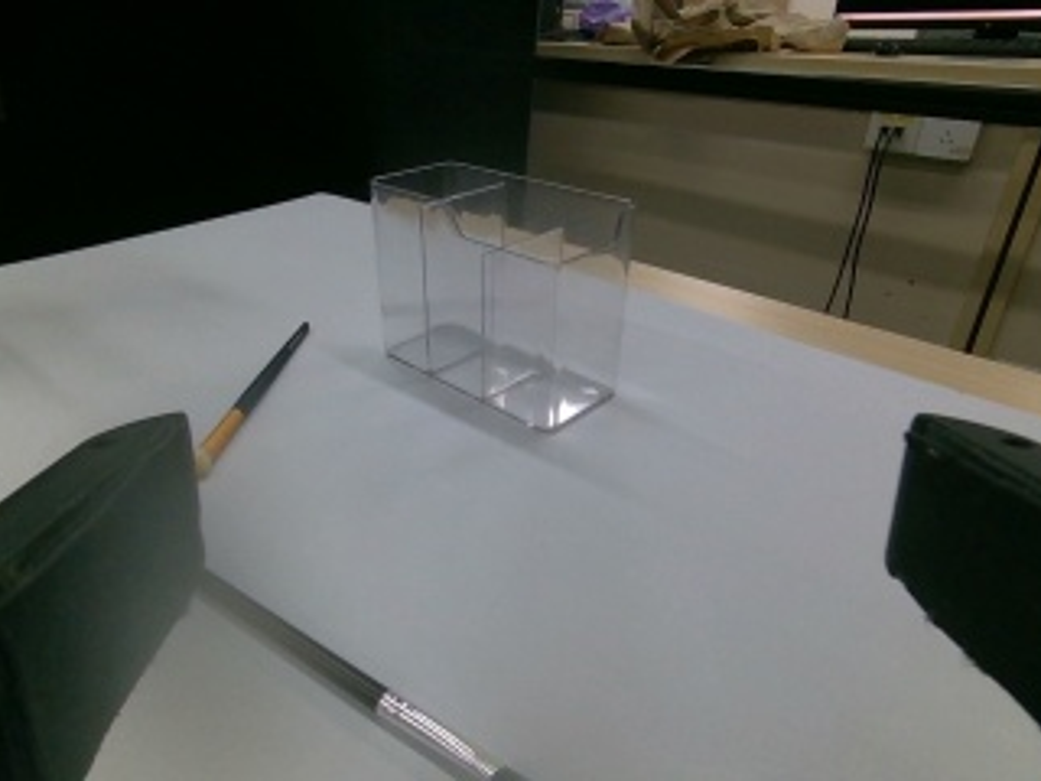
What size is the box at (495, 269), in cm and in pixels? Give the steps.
Real size ≈ 12.2 cm
Endpoints: (483, 403), (505, 173)
Apparent size = √((505 - 483)² + (403 - 173)²) = 231 px
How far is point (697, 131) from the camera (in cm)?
149.7
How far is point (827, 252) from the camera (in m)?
1.41
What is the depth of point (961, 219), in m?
1.24
